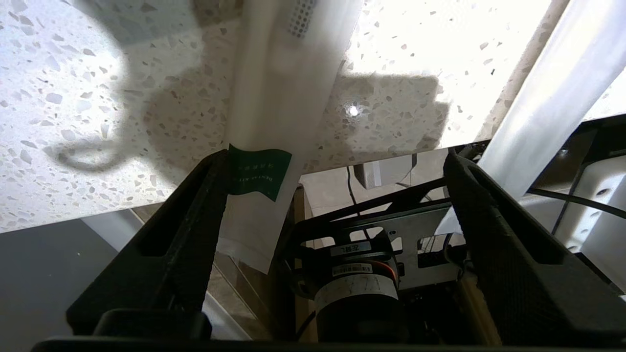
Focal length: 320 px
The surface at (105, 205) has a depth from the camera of 164 mm.
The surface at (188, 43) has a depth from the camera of 113 mm.
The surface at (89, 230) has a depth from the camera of 505 mm.
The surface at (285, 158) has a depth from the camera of 143 mm.
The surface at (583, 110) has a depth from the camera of 129 mm.
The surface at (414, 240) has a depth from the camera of 328 mm.
